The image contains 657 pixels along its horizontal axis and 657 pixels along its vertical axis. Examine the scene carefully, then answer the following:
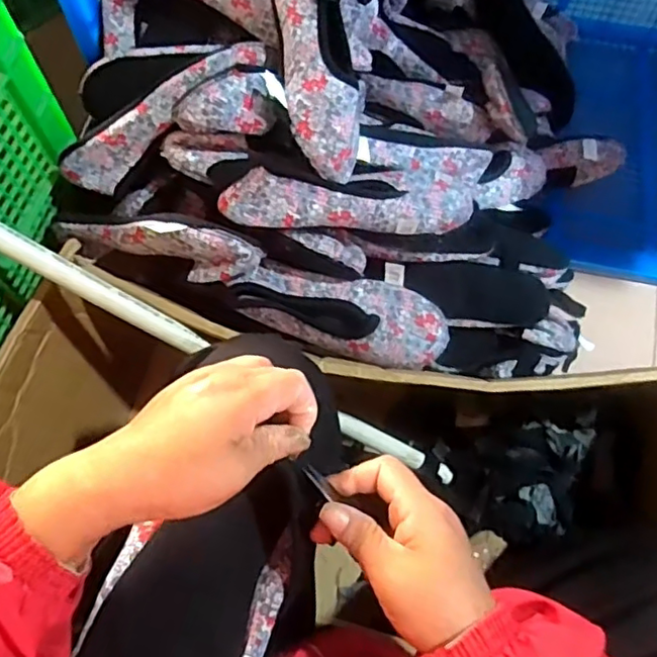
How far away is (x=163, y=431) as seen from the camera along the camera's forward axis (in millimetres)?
334

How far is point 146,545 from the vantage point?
39.3 cm

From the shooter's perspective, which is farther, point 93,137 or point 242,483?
point 93,137

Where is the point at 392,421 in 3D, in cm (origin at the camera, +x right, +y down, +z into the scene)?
(9.3, 13.5, 89.8)

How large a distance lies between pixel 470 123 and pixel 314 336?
331mm

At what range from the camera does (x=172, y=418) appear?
0.338 m

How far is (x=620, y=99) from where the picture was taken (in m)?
1.135

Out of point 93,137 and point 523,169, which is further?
point 523,169

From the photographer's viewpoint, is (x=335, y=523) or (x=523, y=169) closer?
(x=335, y=523)

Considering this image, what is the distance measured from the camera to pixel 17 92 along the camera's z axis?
597 millimetres

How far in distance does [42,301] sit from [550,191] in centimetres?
76.6

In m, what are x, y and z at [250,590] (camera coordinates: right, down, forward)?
(-0.051, 0.171, 0.411)

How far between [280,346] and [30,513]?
0.838ft

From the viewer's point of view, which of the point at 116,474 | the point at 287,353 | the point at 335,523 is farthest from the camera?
the point at 287,353

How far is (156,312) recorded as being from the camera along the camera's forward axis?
0.638m

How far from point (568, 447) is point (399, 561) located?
1.706 ft

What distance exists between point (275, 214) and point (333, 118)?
10.4 centimetres

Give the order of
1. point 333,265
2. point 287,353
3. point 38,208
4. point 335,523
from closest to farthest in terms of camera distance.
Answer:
point 335,523 < point 287,353 < point 333,265 < point 38,208

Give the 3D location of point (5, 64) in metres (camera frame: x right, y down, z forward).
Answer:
(-0.296, -0.243, 0.570)

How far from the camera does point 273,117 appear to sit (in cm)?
60.4

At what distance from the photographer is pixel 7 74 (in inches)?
22.67

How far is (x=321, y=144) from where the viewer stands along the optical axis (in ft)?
1.860

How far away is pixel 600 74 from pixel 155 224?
0.954 meters
